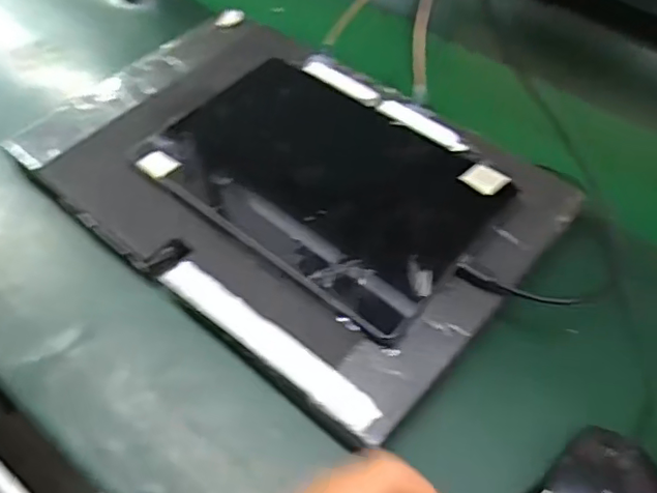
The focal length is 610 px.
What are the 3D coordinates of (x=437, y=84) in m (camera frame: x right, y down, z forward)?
(0.126, -0.188, 0.714)

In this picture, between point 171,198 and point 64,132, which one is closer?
point 171,198

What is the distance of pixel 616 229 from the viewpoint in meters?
0.46

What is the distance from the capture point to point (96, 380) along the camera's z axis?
0.40 metres

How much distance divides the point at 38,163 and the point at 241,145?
0.544ft

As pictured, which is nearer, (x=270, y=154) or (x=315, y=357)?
(x=315, y=357)

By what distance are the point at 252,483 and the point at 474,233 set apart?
0.22m

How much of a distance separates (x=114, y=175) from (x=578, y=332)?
36.0 cm

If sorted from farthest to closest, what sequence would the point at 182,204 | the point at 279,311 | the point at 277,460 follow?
the point at 182,204, the point at 279,311, the point at 277,460

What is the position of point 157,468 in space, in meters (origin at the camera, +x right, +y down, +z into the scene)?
(-0.100, 0.130, 0.360)

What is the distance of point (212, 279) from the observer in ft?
1.38

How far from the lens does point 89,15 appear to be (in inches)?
25.21

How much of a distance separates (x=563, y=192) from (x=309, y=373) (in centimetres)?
24.1

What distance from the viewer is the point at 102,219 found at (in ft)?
1.49

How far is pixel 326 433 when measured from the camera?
0.36 meters

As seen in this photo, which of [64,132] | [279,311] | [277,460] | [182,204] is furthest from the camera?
[64,132]

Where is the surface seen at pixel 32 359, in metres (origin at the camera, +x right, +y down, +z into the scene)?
(-0.199, 0.076, 0.412)

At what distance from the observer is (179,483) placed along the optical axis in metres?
0.35

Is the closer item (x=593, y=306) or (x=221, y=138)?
(x=593, y=306)

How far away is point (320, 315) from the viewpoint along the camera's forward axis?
395mm

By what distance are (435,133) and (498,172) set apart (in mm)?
62

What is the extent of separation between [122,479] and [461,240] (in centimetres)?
26.1

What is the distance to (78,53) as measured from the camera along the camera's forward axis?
62.5cm
